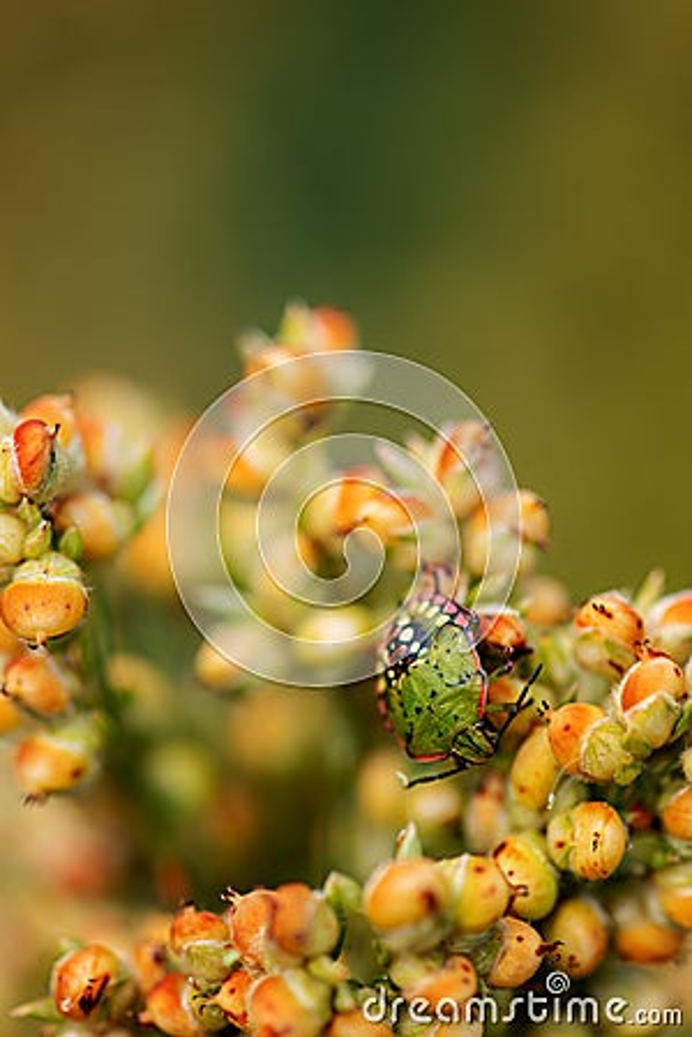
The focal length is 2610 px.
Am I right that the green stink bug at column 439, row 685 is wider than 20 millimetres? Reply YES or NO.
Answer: NO.
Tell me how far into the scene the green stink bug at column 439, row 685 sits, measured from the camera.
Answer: Around 12.9 centimetres.
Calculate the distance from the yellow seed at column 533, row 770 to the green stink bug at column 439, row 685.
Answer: Around 0.7 centimetres.
